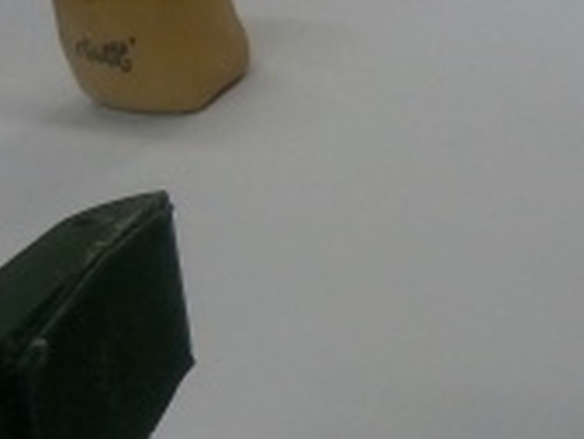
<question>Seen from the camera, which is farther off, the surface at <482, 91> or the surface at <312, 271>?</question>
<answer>The surface at <482, 91> is further.</answer>
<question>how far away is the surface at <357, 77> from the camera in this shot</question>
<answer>Depth: 14.5 inches.</answer>
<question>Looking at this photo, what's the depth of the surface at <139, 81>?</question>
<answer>It's about 14.4 inches away.</answer>
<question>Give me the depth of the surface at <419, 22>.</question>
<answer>Roughly 16.1 inches from the viewpoint.</answer>
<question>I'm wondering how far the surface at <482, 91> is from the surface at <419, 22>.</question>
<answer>Around 3.7 inches.</answer>
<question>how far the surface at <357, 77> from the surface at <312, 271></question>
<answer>5.7 inches or so.</answer>
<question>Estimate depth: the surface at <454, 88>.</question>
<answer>Estimated at 13.3 inches.</answer>
